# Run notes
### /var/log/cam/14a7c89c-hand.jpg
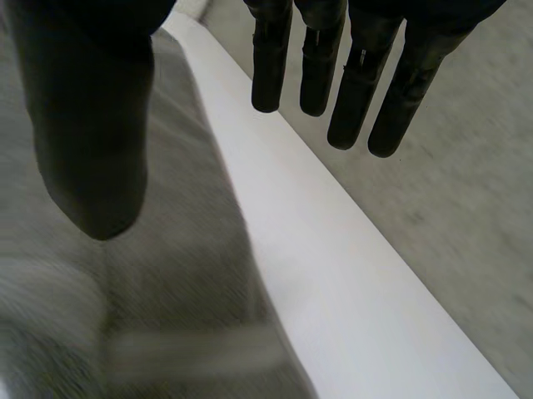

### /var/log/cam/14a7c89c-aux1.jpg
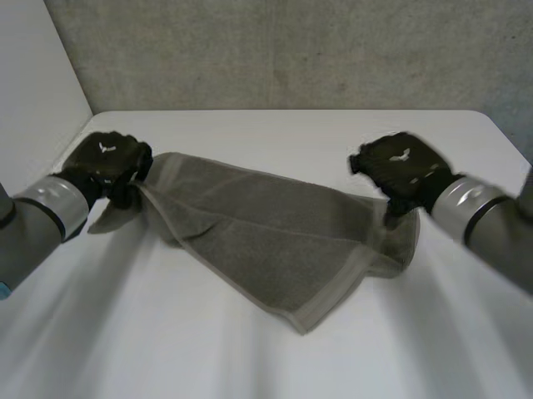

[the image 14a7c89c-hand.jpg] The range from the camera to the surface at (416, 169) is 61.3 cm.
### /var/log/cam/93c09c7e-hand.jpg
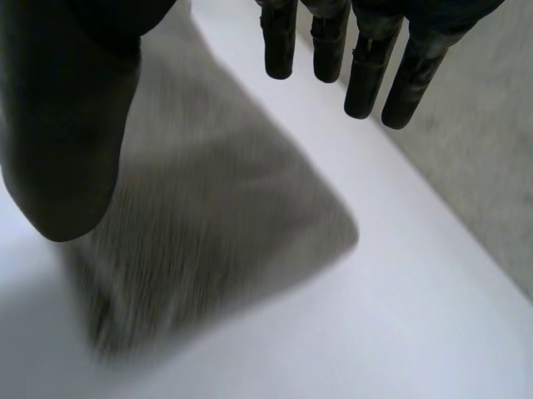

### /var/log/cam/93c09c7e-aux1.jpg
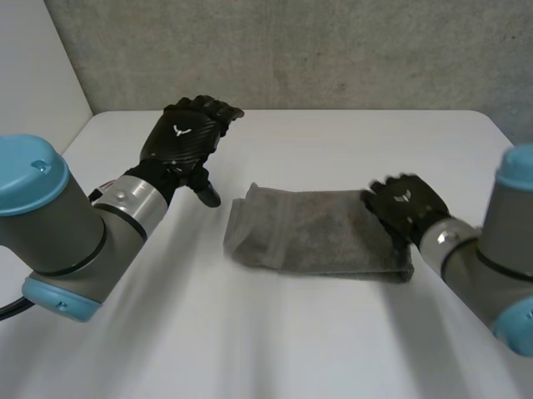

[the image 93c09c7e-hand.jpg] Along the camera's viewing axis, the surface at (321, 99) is 55.4 cm out.
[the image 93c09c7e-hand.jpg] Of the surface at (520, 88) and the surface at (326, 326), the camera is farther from the surface at (520, 88).
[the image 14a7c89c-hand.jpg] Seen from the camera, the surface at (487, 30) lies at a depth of 53.4 cm.
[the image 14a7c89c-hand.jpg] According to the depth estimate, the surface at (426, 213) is 60.8 cm from the camera.
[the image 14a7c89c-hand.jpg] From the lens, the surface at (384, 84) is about 63.8 cm away.
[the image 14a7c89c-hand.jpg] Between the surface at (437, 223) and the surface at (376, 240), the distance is 11.4 cm.
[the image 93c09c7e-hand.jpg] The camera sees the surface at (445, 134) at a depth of 58.9 cm.
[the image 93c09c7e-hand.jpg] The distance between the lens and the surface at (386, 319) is 35.4 cm.
